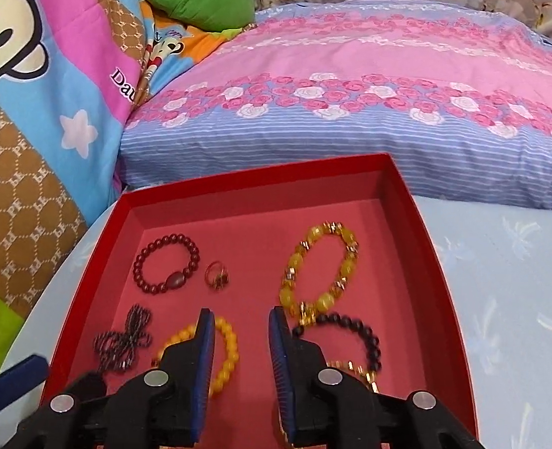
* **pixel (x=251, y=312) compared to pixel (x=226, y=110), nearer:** Pixel (x=251, y=312)
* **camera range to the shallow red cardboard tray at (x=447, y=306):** 14.3 centimeters
